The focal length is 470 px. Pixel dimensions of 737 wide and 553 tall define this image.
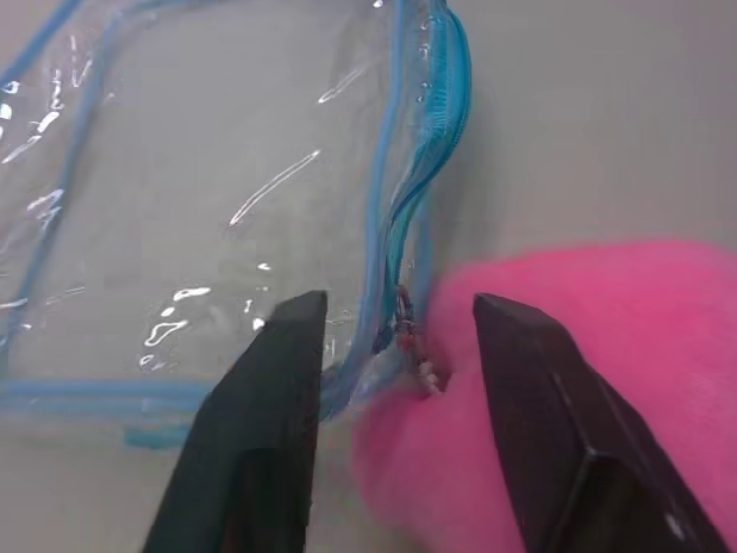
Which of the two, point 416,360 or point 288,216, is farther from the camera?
point 288,216

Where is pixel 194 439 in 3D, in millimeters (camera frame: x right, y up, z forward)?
(-23, -22, 63)

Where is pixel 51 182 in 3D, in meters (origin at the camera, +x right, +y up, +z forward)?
(-0.134, 0.040, 0.198)

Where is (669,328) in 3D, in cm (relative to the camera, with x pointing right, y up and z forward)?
(6.1, -1.1, 9.4)

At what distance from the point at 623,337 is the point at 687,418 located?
0.061ft

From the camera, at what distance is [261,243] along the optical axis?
5.99 inches

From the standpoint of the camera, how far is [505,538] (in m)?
0.08

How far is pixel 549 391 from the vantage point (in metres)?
0.07

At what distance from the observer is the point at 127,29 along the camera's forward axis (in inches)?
8.82

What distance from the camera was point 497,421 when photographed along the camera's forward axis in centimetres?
8.2

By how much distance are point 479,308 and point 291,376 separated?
1.61 inches

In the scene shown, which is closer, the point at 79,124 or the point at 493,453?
the point at 493,453

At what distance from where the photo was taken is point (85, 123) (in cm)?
20.2

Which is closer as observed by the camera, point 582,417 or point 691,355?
point 582,417

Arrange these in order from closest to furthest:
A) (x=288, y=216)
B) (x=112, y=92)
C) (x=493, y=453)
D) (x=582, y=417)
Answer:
(x=582, y=417), (x=493, y=453), (x=288, y=216), (x=112, y=92)

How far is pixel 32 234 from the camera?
7.35 inches

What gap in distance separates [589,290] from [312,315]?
0.06 m

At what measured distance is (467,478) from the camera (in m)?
0.09

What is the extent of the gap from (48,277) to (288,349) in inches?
5.76

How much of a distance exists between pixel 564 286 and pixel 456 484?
4.9 cm

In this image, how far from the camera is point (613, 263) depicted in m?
0.10

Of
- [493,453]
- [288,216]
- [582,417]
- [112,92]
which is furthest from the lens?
[112,92]

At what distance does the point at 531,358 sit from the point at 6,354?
0.565ft
